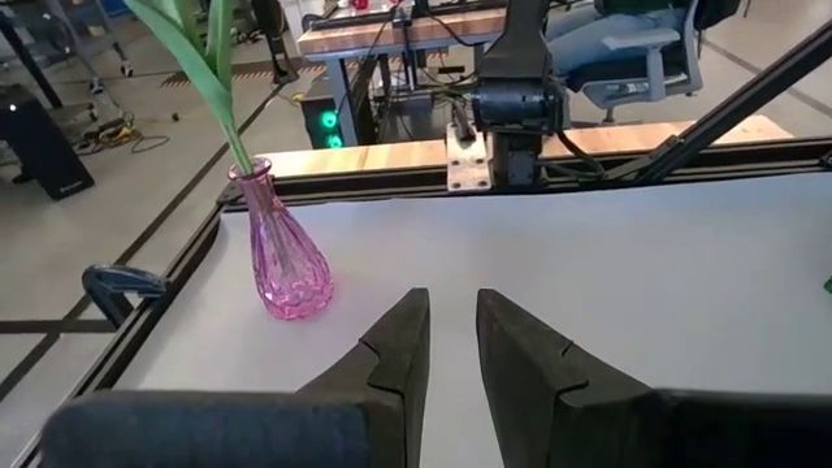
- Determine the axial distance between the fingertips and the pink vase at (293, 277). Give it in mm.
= 238
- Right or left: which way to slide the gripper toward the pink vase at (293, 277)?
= left
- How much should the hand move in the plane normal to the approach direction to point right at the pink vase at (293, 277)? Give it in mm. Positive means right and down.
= -121, 104
